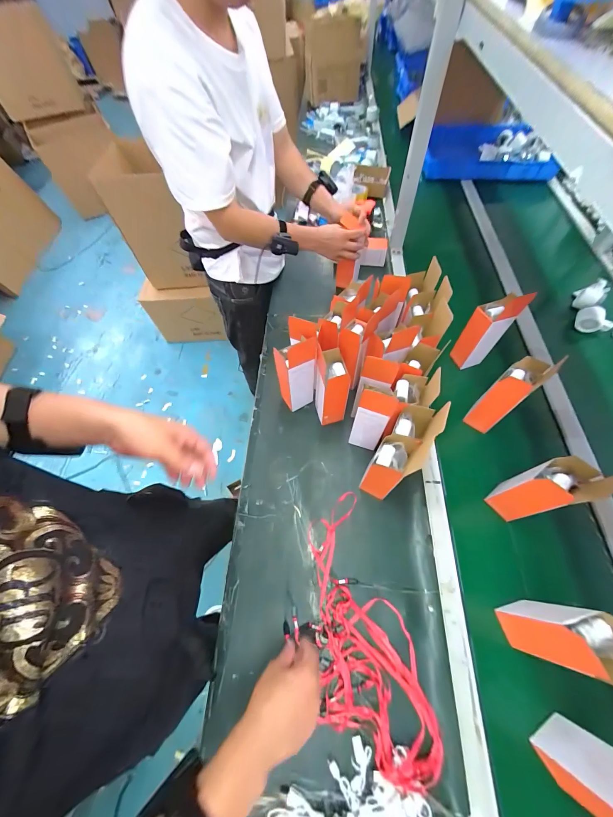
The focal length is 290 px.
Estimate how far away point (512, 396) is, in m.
0.59
